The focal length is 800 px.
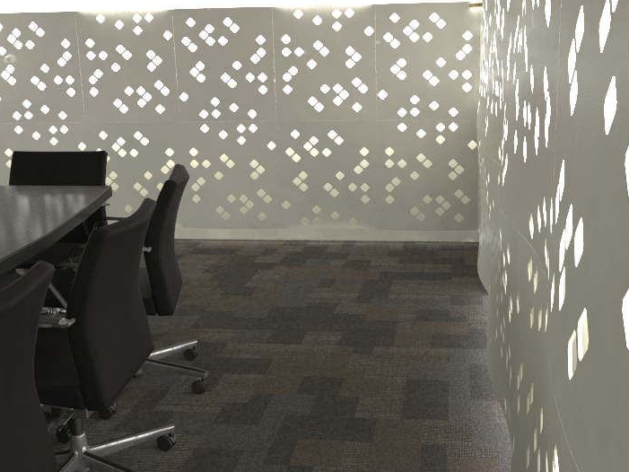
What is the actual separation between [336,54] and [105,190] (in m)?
2.03

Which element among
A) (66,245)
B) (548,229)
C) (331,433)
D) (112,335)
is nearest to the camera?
(548,229)

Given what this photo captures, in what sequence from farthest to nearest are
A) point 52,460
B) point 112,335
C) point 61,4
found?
point 61,4 → point 112,335 → point 52,460

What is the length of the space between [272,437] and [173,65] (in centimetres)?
294

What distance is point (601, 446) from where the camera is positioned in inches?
25.2

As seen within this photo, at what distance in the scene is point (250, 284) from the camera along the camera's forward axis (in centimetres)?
410

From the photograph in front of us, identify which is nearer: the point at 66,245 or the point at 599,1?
the point at 599,1

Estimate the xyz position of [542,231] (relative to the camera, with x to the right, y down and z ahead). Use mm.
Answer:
(396, -7, 1362)

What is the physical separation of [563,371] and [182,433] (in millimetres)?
1854

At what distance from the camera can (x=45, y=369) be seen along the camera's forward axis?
202 centimetres

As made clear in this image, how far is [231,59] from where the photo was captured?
185 inches

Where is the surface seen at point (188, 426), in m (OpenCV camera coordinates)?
(-0.39, 0.60, 2.53)

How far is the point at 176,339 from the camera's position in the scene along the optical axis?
3314 millimetres

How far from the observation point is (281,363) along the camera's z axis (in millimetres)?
3010

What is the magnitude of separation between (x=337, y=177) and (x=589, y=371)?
4.24m

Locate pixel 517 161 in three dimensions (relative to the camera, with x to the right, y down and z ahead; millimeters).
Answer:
(433, -158, 1680)

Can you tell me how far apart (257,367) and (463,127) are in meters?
2.22

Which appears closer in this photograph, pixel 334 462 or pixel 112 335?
pixel 112 335

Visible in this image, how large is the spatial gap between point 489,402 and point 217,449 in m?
0.90

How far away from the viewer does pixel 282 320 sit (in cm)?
350

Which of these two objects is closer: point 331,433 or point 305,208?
point 331,433

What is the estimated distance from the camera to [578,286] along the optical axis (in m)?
0.77

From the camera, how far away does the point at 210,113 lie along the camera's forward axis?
4823 mm
